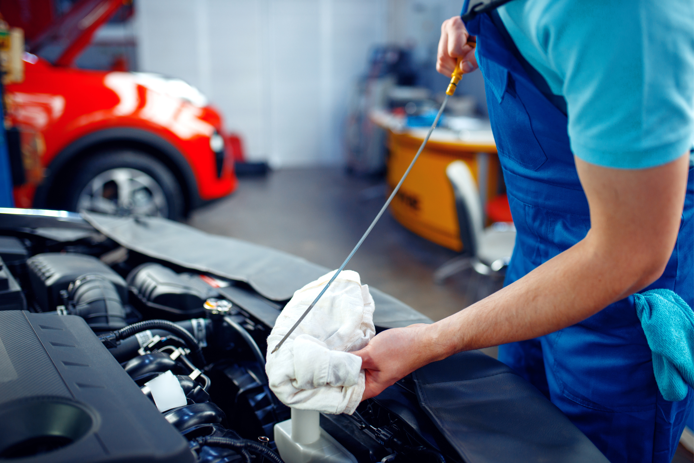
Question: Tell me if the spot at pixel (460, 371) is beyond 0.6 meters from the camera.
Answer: Yes

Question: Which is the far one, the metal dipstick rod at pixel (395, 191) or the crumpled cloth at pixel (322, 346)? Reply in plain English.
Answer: My answer is the metal dipstick rod.

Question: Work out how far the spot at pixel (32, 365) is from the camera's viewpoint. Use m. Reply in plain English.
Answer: The depth is 0.896 meters.

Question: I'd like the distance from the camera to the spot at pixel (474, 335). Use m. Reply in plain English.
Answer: It's about 0.918 meters away.

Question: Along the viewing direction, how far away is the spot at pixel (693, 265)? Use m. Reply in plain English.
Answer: Maybe 1.042 meters.

